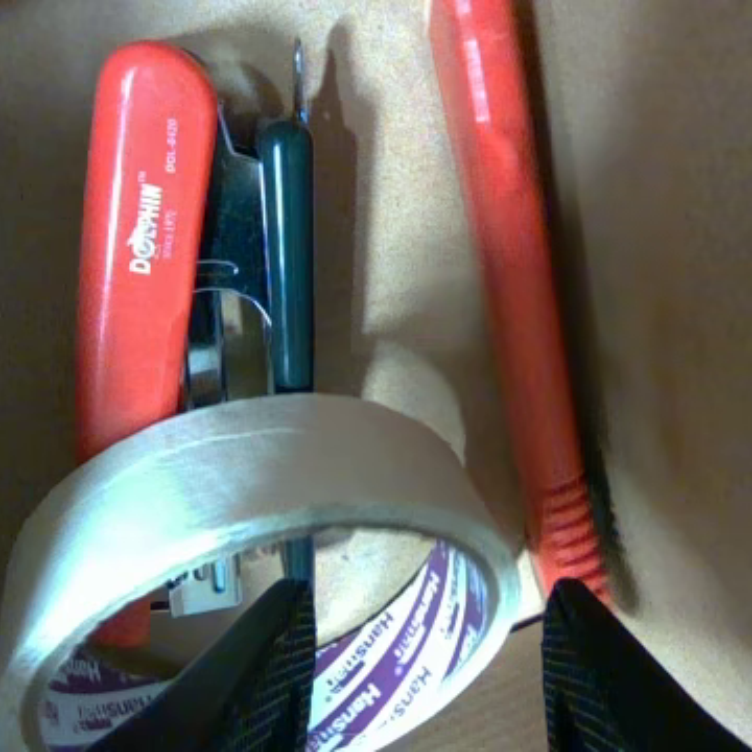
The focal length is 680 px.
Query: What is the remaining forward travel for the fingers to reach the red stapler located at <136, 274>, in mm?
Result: 22mm.
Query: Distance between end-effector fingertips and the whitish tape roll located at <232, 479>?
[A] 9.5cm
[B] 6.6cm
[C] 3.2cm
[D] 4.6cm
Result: C
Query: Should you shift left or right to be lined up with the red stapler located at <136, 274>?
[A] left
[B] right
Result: A
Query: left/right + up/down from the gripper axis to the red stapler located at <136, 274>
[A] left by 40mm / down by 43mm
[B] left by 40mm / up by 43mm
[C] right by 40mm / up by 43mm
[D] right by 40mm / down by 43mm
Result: B
